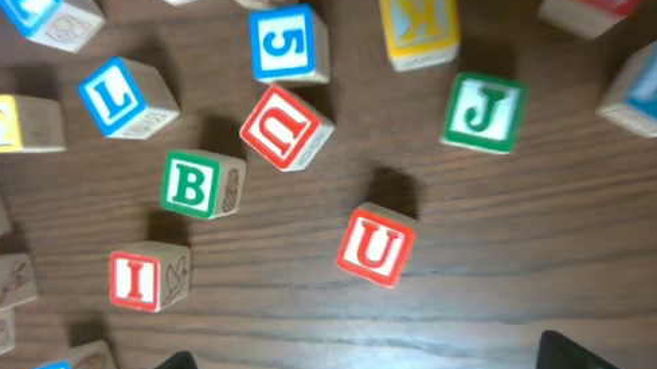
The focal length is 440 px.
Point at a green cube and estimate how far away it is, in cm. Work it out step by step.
Position in the image: (488, 97)
Opposite edges: (476, 149), (492, 77)
Span in pixels = √((492 − 476)² + (149 − 77)²) = 74 px
Real span ≈ 3.1 cm
Depth = focal length × real span / span in pixels = 440 × 3.1 / 74 = 18.4 cm
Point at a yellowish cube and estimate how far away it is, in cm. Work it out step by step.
Position in the image: (417, 32)
Opposite edges: (385, 29), (456, 18)
Span in pixels = √((456 − 385)² + (29 − 18)²) = 72 px
Real span ≈ 3.0 cm
Depth = focal length × real span / span in pixels = 440 × 3.0 / 72 = 18.3 cm
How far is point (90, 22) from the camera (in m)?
0.24
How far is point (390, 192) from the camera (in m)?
0.23
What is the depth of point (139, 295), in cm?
23.1
